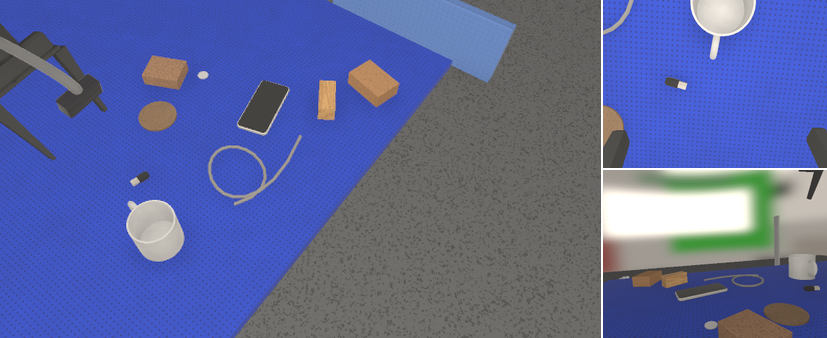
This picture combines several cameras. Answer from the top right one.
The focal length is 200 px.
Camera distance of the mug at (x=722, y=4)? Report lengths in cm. 33.1 centimeters
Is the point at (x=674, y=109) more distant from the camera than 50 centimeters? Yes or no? no
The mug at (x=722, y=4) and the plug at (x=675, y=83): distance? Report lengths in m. 0.157 meters
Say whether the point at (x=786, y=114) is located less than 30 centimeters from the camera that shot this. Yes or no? no
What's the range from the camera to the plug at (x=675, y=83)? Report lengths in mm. 351 millimeters
